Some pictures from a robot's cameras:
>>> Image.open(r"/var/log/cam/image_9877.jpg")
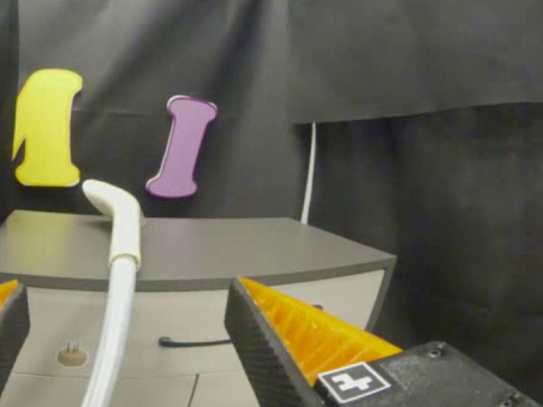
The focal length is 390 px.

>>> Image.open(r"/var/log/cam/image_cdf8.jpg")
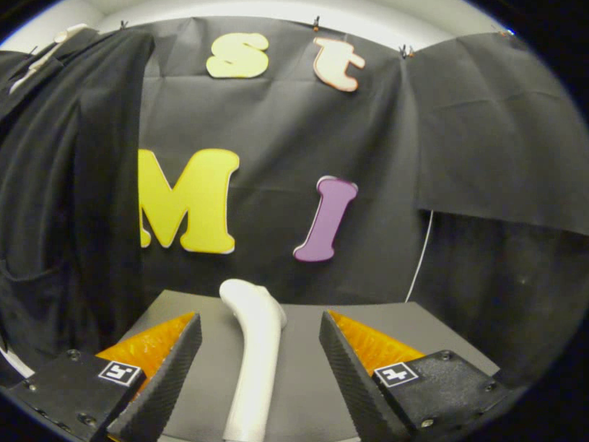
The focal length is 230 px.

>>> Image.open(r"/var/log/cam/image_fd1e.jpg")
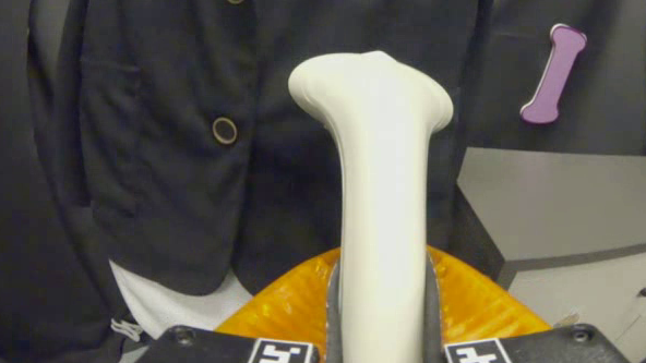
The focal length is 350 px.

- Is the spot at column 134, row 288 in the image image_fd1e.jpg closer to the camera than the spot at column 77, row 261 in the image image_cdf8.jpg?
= no
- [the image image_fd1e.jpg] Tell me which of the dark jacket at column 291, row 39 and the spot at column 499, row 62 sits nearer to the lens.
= dark jacket at column 291, row 39
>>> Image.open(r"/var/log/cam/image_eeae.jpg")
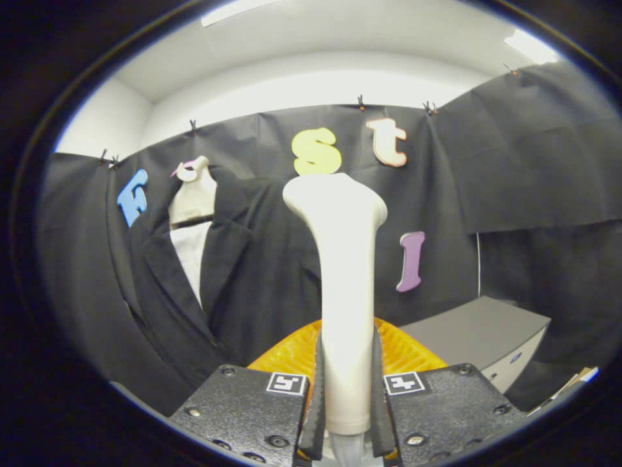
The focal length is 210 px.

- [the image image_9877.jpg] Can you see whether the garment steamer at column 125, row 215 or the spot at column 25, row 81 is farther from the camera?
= spot at column 25, row 81
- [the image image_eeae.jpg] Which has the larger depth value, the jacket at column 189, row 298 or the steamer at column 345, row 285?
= jacket
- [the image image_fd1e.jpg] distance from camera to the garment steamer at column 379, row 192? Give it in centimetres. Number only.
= 12.5
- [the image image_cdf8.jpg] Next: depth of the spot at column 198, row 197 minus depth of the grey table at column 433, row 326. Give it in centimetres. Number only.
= 25.2
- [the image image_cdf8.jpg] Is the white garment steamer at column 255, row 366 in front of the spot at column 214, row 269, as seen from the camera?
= yes
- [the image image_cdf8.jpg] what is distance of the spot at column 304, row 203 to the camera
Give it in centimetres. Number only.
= 67.9
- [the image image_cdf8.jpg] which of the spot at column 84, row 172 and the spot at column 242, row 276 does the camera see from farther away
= spot at column 242, row 276
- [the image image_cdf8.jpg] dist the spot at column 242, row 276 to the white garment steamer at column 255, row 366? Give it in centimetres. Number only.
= 52.2
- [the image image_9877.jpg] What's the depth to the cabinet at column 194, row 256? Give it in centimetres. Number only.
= 46.8
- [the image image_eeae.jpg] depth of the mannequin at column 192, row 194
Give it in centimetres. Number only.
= 32.1
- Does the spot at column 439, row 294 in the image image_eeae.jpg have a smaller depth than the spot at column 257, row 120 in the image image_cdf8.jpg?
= no
